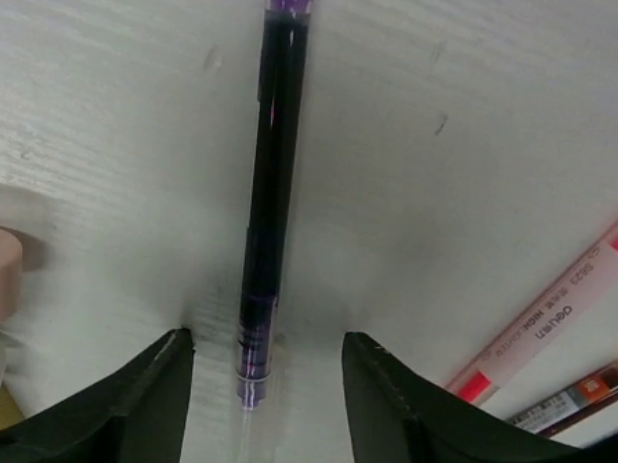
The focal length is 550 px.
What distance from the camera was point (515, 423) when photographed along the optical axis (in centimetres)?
17.4

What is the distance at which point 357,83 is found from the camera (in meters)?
0.12

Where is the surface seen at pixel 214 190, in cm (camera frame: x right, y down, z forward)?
(-2.2, -1.0, 12.9)

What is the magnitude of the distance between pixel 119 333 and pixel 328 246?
0.200 feet

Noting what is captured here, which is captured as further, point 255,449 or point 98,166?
point 255,449

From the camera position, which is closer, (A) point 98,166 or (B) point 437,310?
(A) point 98,166

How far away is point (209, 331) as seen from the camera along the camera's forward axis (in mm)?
146

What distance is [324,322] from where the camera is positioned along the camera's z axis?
150 millimetres

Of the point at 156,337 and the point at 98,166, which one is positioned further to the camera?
the point at 156,337

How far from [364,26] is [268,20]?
0.067 feet

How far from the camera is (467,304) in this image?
0.15m

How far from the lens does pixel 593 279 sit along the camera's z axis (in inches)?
5.86

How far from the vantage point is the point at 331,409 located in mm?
165

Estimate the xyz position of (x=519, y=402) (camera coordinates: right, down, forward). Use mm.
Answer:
(66, 54, 174)

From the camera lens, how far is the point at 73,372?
147mm

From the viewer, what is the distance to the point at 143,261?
0.440ft

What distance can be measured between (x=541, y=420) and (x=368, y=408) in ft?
0.30

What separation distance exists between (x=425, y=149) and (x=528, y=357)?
0.07 metres

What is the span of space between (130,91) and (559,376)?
14.8cm

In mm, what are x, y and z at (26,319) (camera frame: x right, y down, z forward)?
(-75, 23, 137)

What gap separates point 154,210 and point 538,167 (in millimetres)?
93

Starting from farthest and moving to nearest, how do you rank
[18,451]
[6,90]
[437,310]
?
1. [437,310]
2. [6,90]
3. [18,451]

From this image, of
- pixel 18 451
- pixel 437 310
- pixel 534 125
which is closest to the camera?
pixel 18 451
